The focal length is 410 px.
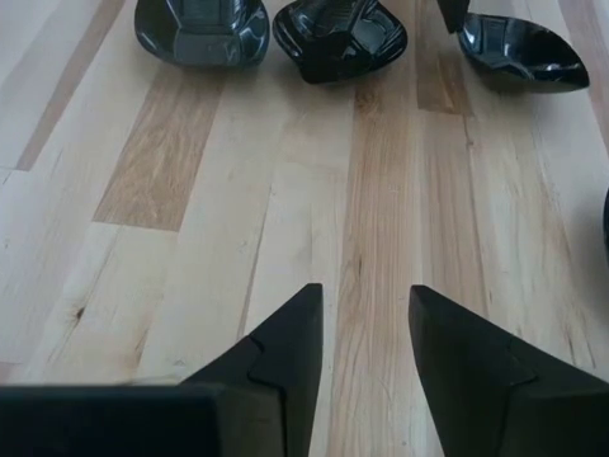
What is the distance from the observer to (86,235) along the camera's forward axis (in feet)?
0.725

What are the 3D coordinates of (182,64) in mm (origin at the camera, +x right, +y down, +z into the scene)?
(-77, -104, 267)

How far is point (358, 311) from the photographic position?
207 millimetres

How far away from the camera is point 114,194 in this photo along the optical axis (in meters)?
0.235

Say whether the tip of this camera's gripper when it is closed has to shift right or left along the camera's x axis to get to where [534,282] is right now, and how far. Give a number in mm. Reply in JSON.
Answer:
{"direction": "right", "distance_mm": 110}

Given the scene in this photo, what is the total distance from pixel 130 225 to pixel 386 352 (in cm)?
14.8

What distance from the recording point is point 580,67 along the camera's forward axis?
0.872ft

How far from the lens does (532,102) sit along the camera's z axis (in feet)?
0.964

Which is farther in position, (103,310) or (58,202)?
(58,202)

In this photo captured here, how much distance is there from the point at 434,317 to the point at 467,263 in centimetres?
15.3

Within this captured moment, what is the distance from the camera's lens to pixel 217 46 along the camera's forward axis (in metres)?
0.273

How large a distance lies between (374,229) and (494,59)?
156mm

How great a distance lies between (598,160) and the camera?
268 mm

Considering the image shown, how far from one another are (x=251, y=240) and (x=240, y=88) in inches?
4.65

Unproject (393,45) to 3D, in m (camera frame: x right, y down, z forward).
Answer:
(0.060, -0.122, 0.273)

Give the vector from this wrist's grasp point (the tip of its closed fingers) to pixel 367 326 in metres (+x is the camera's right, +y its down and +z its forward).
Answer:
(0.015, 0.029, 0.095)

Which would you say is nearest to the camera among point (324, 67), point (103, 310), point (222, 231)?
point (103, 310)

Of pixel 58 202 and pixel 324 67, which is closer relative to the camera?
pixel 58 202

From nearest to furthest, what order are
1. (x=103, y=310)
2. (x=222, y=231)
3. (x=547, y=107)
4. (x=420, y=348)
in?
(x=420, y=348)
(x=103, y=310)
(x=222, y=231)
(x=547, y=107)

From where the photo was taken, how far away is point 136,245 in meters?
0.219

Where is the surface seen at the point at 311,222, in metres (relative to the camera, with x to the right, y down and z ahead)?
(0.004, -0.003, 0.232)

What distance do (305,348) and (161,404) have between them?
0.039 m

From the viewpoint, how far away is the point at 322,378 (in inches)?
7.45

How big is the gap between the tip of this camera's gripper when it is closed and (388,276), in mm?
113

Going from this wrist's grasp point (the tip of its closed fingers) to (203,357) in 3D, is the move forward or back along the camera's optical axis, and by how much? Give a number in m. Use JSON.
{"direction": "forward", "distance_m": 0.084}

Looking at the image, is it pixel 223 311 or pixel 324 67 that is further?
pixel 324 67
